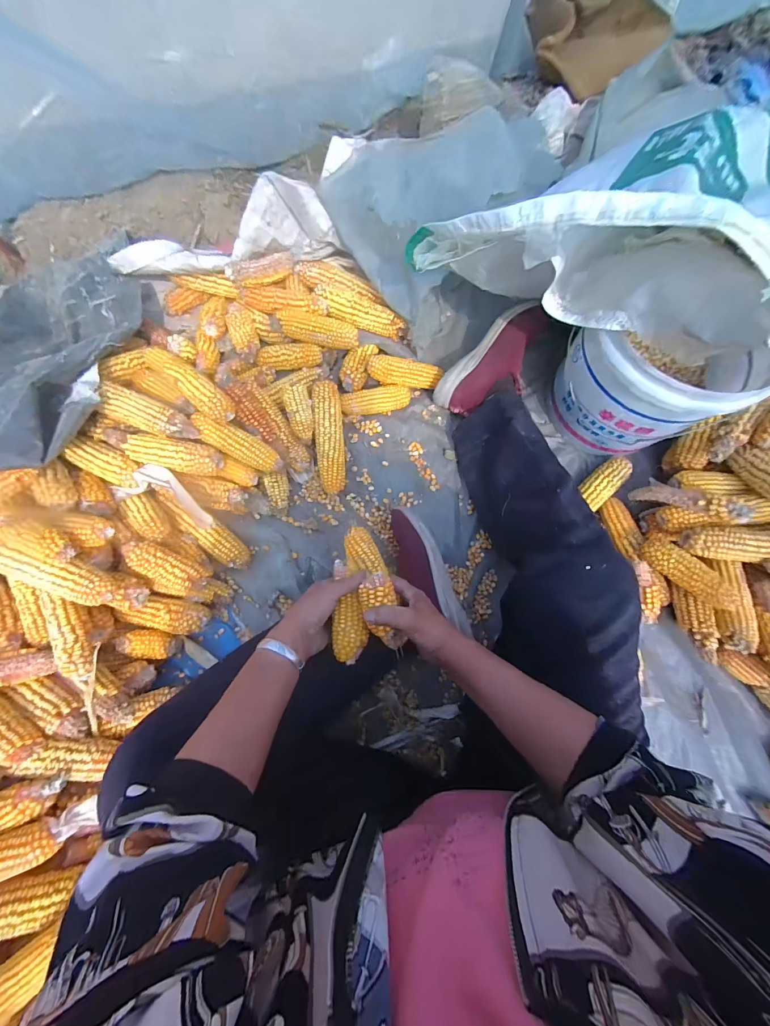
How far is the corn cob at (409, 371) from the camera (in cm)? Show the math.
Edge pixels: (367, 366), (440, 380)
True span ≈ 13.9 cm
Span in pixels = √((440 − 367)² + (380 − 366)²) = 74 px
Focal length ≈ 350 px
Distance = focal length × true span ÷ span in pixels = 350 × 13.9 ÷ 74 = 65.7 cm
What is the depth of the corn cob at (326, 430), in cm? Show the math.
Edge pixels: (324, 380), (333, 494)
True span ≈ 21.3 cm
Span in pixels = √((333 − 324)² + (494 − 380)²) = 114 px
Distance = focal length × true span ÷ span in pixels = 350 × 21.3 ÷ 114 = 65.4 cm
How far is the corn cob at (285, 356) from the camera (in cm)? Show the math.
Edge pixels: (256, 360), (322, 353)
True span ≈ 12.5 cm
Span in pixels = √((322 − 256)² + (360 − 353)²) = 66 px
Distance = focal length × true span ÷ span in pixels = 350 × 12.5 ÷ 66 = 66.3 cm
